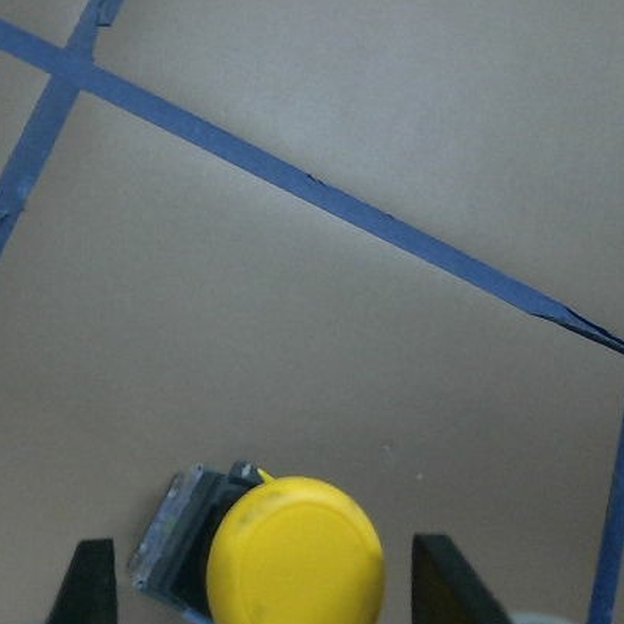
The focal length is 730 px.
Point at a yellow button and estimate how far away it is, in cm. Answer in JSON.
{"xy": [295, 560], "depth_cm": 14.4}
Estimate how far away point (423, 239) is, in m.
0.267
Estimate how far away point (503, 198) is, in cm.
28.3
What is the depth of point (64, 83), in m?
0.232
